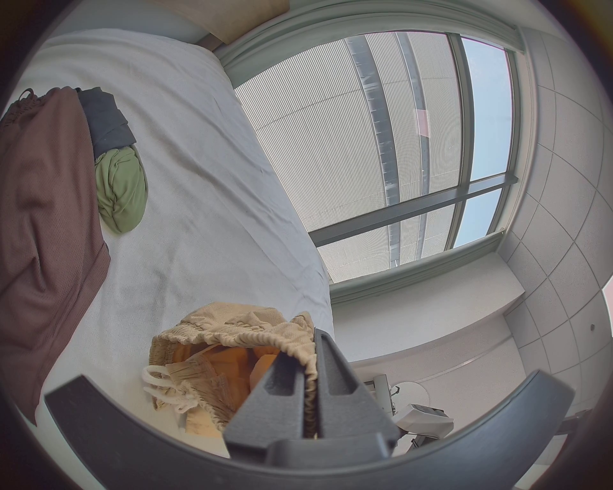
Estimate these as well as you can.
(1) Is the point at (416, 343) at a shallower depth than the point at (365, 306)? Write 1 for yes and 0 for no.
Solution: 1
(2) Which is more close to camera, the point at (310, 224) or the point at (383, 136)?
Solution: The point at (383, 136)
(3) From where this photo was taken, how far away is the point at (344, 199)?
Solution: 139 cm
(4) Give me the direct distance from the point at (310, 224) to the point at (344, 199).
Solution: 39 cm
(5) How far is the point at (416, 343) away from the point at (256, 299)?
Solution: 203 cm
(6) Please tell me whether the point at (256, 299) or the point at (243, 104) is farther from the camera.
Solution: The point at (243, 104)
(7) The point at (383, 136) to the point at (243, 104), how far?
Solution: 99 cm
